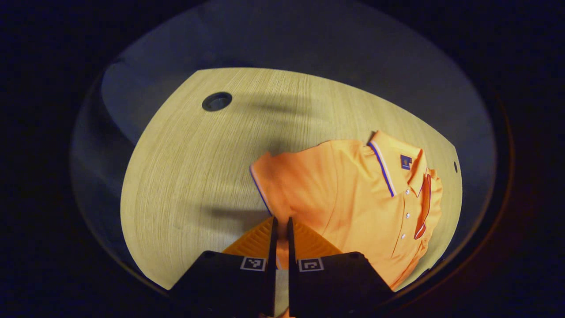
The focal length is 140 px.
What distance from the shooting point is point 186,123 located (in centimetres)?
18.3

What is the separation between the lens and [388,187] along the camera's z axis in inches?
6.94

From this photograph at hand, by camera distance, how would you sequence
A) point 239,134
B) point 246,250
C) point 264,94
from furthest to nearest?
point 264,94, point 239,134, point 246,250

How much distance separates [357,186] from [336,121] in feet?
0.386

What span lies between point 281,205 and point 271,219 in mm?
23

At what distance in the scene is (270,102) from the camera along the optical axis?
20.7cm

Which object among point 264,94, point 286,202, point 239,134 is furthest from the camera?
point 264,94

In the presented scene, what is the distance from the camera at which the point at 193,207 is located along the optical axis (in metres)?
0.144

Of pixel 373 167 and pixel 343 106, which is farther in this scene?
pixel 343 106

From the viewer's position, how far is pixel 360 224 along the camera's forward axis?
15.2cm

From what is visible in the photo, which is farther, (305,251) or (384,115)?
(384,115)

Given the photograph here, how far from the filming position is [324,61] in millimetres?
209

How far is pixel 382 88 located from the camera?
226 millimetres

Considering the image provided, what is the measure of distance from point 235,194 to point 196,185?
2.16 inches

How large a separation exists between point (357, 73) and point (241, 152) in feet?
0.981

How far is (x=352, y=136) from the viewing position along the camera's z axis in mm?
200

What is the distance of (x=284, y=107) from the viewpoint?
0.676ft

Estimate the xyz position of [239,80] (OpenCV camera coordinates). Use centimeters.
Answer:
(-8.5, -18.5, 22.5)

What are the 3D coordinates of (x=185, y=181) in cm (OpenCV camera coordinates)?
(-12.8, 2.8, 15.4)

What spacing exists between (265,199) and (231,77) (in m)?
0.275

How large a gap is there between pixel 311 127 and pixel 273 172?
94mm

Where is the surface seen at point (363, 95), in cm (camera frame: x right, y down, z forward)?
(18.4, -17.4, 24.6)
